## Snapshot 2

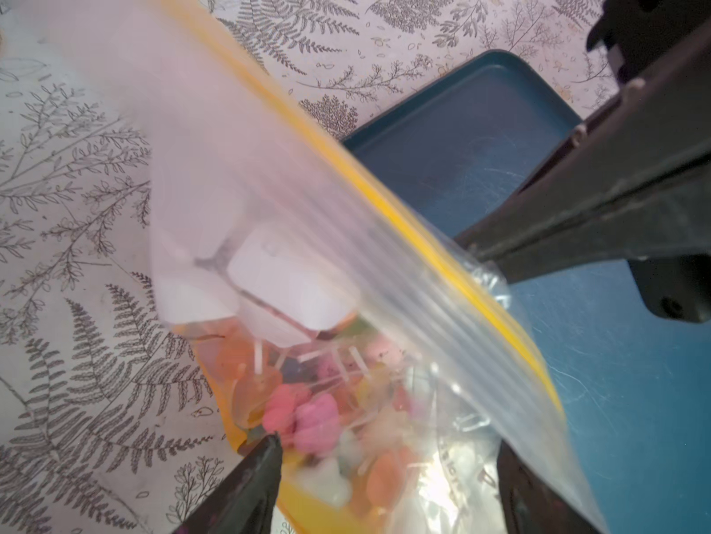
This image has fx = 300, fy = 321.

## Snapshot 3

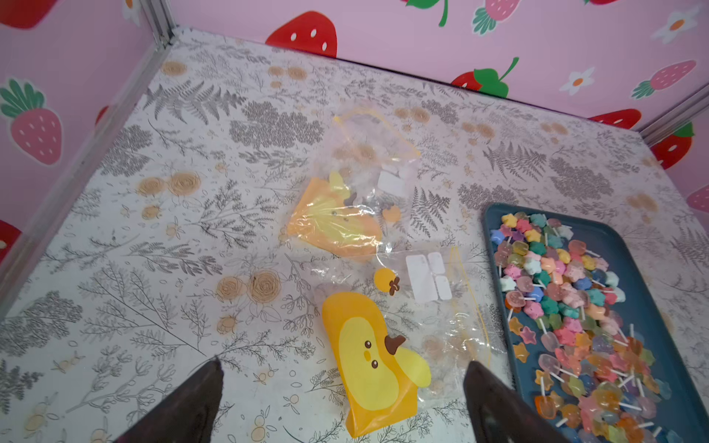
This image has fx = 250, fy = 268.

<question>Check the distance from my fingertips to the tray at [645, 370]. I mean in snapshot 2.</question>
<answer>23.5 cm.</answer>
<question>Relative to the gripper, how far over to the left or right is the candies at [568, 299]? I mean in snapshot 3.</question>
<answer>Right 29.8 cm.</answer>
